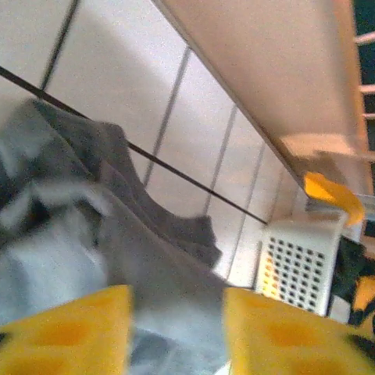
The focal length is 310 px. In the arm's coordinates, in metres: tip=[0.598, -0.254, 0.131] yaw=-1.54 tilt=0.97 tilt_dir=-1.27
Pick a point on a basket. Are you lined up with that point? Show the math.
Basket: pixel (295, 266)
Where the gripper would land if it went straight down: (31, 240)
Offset right in the picture ≈ 0.327 m
Offset up in the picture ≈ -0.139 m
Picture right, in the arm's axes = (cos(yaw), sin(yaw)) = (cos(-1.54), sin(-1.54)) = (0.031, -1.000)
Picture up, in the arm's axes = (-sin(yaw), cos(yaw)) = (1.000, 0.031)
Move = offset right · picture right + offset up · picture up = 0.327 · (0.031, -1.000) + (-0.139) · (1.000, 0.031) = (-0.129, -0.331) m
New position = tip + move = (0.598, -0.254) + (-0.129, -0.331) = (0.469, -0.585) m
Distance to move = √((-0.129)² + (-0.331)²) = 0.355 m
Lined up (within 0.02 m)? 0.355 ≥ 0.02, so no
